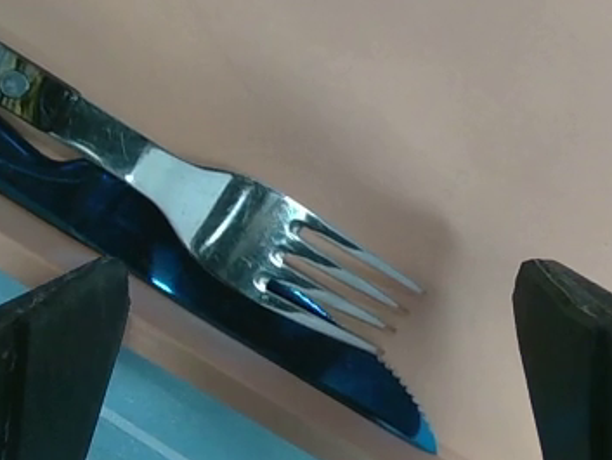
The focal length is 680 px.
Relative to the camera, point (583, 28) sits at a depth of 18.0cm.
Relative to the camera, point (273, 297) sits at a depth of 16.9cm.
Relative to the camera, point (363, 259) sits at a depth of 18.0cm.
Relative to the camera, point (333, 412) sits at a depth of 17.4cm.
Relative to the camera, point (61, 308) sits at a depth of 11.8cm.
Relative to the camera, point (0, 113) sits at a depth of 16.2cm.
